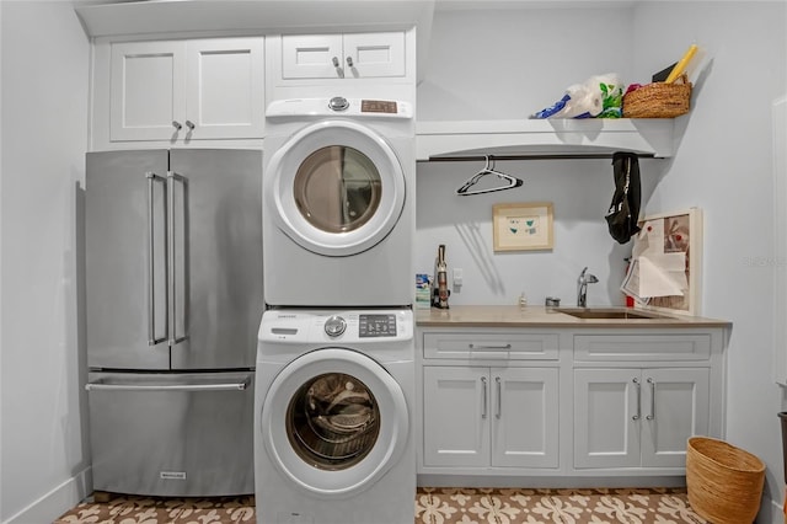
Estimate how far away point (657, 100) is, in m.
2.094
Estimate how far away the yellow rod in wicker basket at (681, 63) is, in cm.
205.9
